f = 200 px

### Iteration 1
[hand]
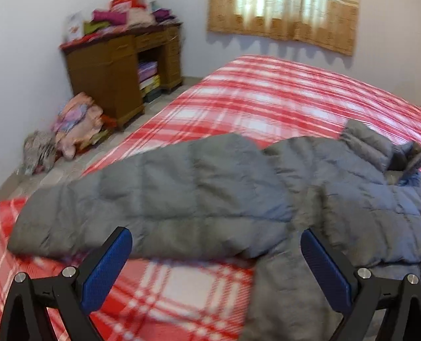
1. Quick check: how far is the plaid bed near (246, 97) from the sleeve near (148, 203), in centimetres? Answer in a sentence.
The straight-line distance between the plaid bed near (246, 97) and the sleeve near (148, 203) is 42.8 cm.
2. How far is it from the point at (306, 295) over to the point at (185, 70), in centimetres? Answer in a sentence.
Going straight from the point at (306, 295) to the point at (185, 70) covers 250.1 cm.
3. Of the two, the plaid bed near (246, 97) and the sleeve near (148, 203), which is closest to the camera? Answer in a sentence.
Looking at the plaid bed near (246, 97) and the sleeve near (148, 203), what sits nearer the lens is the sleeve.
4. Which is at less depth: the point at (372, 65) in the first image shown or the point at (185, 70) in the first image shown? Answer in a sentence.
In the depth comparison of the point at (372, 65) in the first image shown and the point at (185, 70) in the first image shown, the closer one is the point at (372, 65) in the first image shown.

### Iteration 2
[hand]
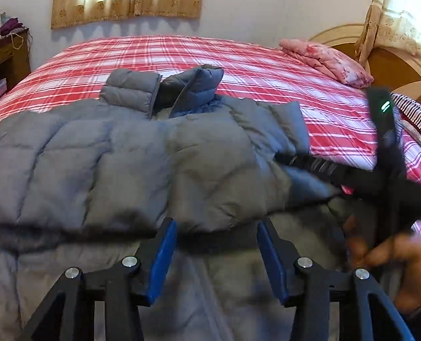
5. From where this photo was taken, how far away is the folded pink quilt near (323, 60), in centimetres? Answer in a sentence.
From the viewpoint of this photo, the folded pink quilt near (323, 60) is 94.4 cm away.
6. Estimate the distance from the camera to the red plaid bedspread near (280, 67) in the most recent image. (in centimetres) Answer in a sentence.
The scene depth at the red plaid bedspread near (280, 67) in the most recent image is 77.1 cm.
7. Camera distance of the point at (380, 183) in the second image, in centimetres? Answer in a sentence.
Seen from the camera, the point at (380, 183) in the second image lies at a depth of 9.7 cm.
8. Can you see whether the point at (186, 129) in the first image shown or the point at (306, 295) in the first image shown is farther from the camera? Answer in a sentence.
Out of the point at (186, 129) in the first image shown and the point at (306, 295) in the first image shown, the one further from the camera is the point at (186, 129) in the first image shown.
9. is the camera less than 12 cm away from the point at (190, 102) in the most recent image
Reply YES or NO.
NO
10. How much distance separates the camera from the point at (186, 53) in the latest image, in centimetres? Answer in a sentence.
The point at (186, 53) in the latest image lies at roughly 70.3 cm from the camera.
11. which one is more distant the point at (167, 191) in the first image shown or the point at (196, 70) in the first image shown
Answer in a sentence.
From the camera's viewpoint, the farther of the point at (167, 191) in the first image shown and the point at (196, 70) in the first image shown is the point at (196, 70) in the first image shown.
